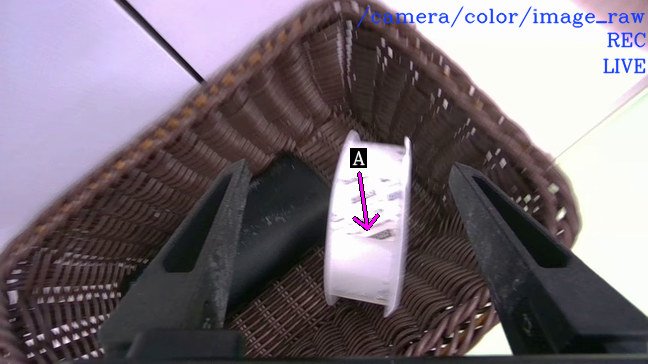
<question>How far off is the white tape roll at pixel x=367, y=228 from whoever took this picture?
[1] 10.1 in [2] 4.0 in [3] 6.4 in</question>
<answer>[3] 6.4 in</answer>
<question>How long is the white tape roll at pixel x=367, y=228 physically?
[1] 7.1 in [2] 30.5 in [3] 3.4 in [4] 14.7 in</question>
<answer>[3] 3.4 in</answer>
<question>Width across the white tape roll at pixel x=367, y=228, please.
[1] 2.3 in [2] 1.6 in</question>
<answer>[2] 1.6 in</answer>
